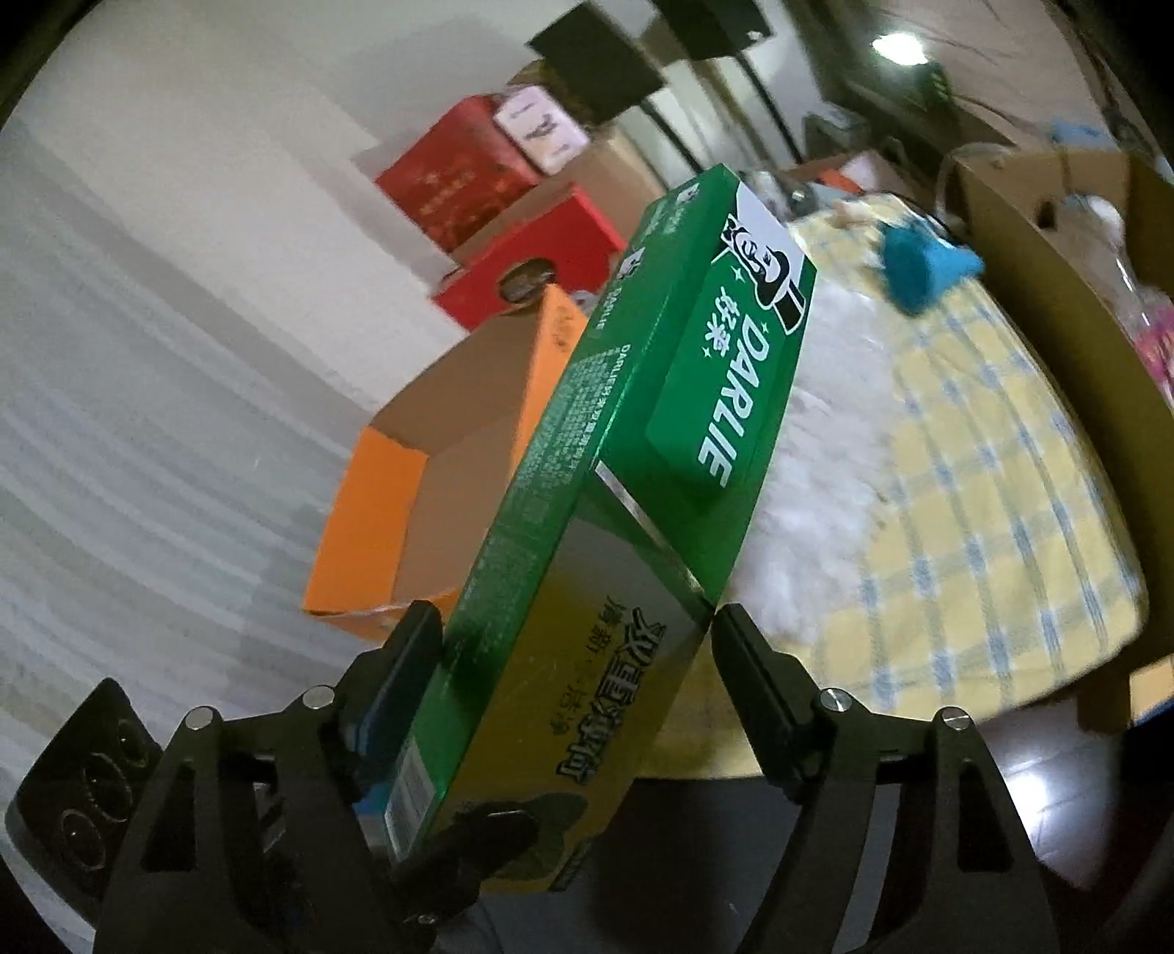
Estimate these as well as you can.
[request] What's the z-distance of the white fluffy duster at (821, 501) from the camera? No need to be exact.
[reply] Approximately 0.16 m
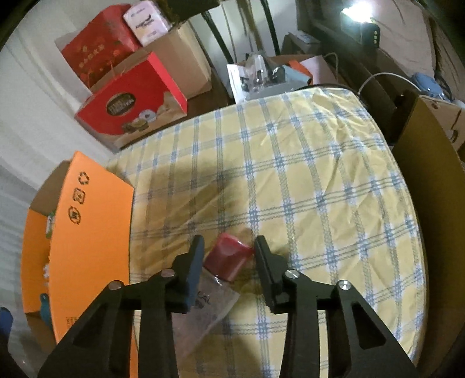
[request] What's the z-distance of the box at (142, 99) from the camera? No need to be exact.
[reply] Approximately 0.42 m
